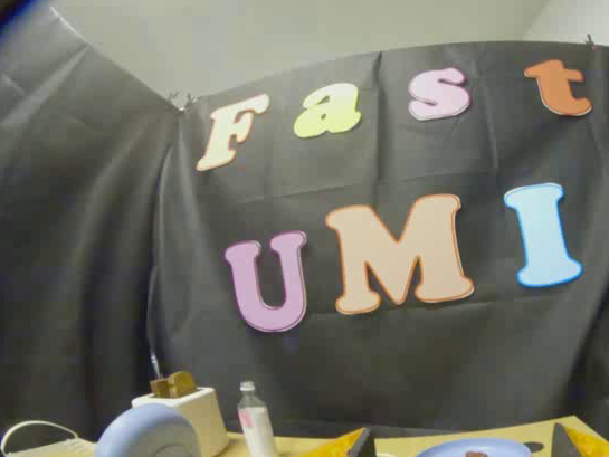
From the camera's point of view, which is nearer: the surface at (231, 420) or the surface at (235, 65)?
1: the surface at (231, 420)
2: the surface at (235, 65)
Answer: 1
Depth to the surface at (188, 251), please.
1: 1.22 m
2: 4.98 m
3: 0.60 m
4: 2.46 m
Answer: 1
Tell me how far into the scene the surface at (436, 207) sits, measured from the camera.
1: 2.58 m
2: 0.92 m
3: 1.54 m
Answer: 2
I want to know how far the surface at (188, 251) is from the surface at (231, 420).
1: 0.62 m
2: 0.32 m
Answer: 1
